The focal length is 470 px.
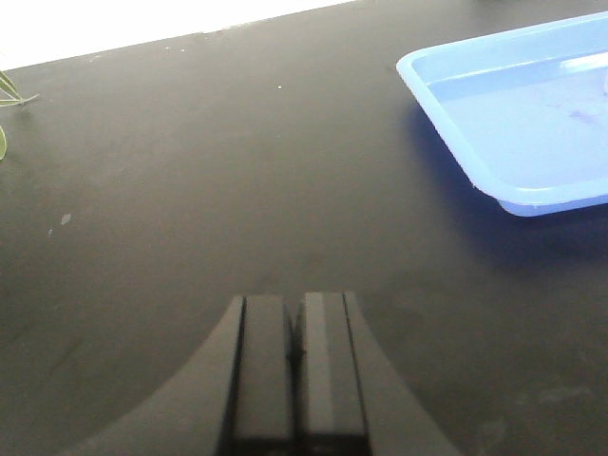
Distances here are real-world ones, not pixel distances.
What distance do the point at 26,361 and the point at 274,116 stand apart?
1.010 feet

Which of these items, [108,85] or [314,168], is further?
[108,85]

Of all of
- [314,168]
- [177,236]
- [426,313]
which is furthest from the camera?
[314,168]

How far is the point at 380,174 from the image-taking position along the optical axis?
36.6 cm

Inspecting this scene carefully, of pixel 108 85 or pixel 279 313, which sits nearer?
pixel 279 313

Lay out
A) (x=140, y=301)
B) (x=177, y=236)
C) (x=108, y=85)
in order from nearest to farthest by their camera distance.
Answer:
(x=140, y=301) < (x=177, y=236) < (x=108, y=85)

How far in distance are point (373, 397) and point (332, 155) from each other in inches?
13.15

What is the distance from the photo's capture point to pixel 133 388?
255mm

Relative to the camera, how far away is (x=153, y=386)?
0.821 feet

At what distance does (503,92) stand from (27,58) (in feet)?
2.447

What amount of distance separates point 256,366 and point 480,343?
0.606 feet

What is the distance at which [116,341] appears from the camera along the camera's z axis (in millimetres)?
282

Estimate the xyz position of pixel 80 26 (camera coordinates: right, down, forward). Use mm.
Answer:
(-348, -294, 762)

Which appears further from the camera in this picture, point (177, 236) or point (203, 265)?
point (177, 236)

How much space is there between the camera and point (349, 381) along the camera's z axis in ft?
0.269

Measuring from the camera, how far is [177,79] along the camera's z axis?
624mm

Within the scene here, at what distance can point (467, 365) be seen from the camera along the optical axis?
0.229m

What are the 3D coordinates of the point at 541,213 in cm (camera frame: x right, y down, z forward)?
(15.0, 0.3, 29.0)

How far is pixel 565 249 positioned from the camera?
10.78 inches

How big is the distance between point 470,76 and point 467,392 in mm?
336

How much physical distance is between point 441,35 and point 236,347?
0.569 meters

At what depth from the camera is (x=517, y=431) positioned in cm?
20.2

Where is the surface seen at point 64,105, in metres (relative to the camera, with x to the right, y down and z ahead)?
(-0.302, -0.133, 0.616)
